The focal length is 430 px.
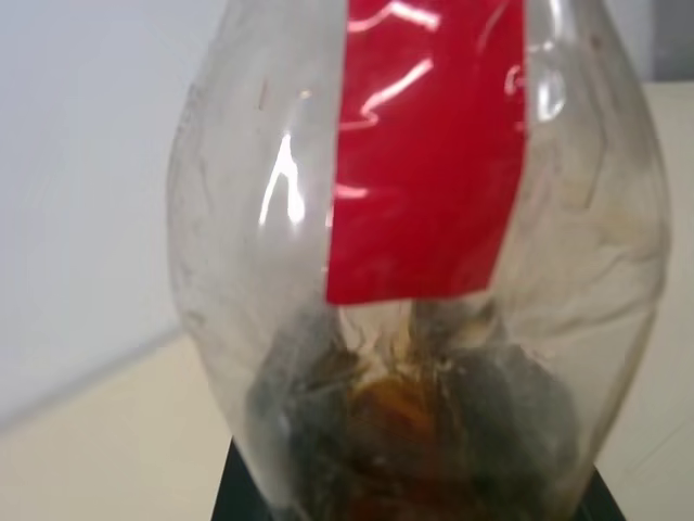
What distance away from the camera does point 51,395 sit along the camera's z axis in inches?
18.73

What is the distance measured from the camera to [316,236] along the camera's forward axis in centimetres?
22.8

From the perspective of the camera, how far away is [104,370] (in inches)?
19.08

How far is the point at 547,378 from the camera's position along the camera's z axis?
0.174 meters

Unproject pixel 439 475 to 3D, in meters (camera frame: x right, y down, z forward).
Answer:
(0.015, 0.035, 0.070)

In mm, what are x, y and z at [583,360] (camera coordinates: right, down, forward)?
(102, 41, 182)

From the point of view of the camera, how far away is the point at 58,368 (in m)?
0.478

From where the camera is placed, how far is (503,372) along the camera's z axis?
0.178 metres

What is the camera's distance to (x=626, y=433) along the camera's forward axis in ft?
0.778

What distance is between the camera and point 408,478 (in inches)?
2.58

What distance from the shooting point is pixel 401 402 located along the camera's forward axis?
116 millimetres

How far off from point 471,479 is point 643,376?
0.786ft

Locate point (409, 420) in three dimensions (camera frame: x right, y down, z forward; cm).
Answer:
(1.4, 3.5, 9.7)
